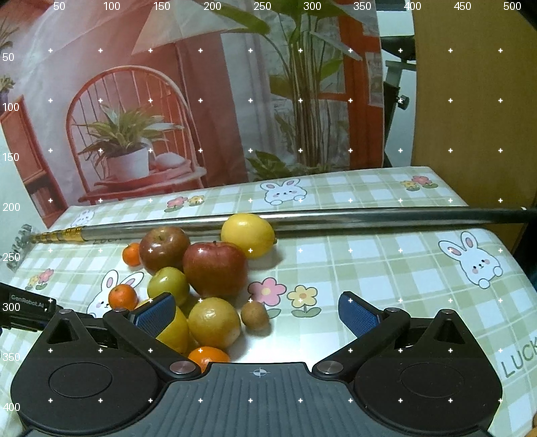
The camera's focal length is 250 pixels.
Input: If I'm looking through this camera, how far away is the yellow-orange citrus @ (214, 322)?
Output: 19.8 centimetres
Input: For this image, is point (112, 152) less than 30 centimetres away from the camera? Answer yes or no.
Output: no
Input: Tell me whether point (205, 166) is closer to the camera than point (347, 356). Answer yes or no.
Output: no
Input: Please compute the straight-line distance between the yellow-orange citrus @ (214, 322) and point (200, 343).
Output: 2.7 centimetres
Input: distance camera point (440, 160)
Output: 40.5 centimetres
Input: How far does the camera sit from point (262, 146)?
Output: 62.8 centimetres
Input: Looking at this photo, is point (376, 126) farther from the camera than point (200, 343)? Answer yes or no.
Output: yes
